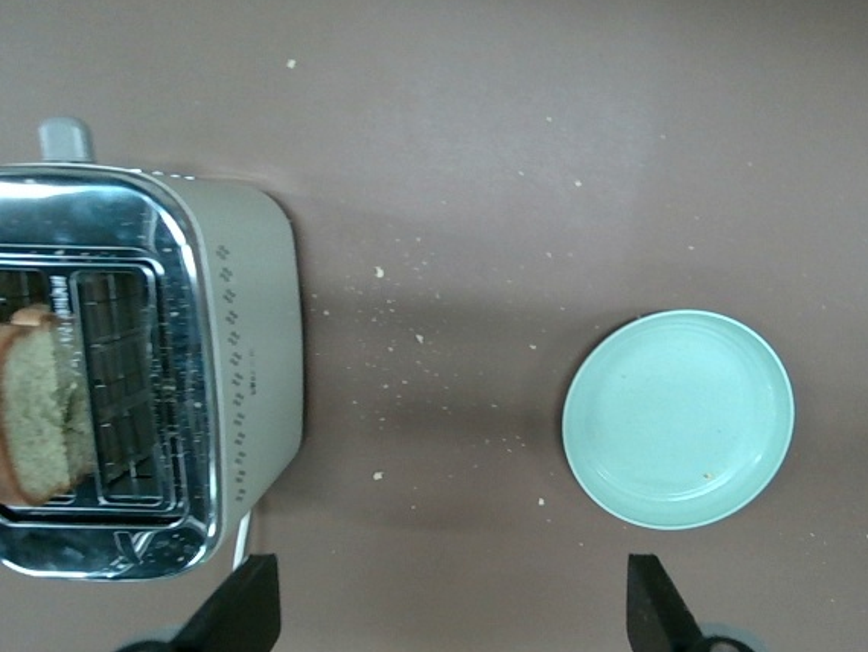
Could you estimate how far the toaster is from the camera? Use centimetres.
31.7 cm
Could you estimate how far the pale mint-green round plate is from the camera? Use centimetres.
52.5 cm
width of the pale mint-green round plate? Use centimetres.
20.1 cm
